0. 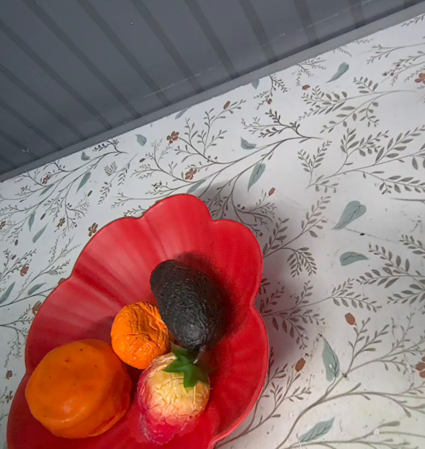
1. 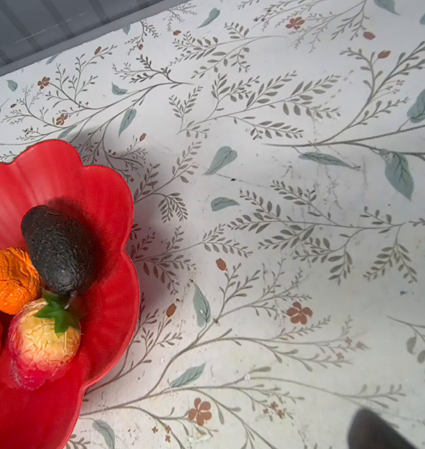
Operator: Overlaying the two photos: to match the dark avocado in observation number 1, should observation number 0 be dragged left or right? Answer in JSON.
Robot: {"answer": "left"}
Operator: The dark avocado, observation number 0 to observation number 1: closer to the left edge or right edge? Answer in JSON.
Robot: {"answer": "left edge"}
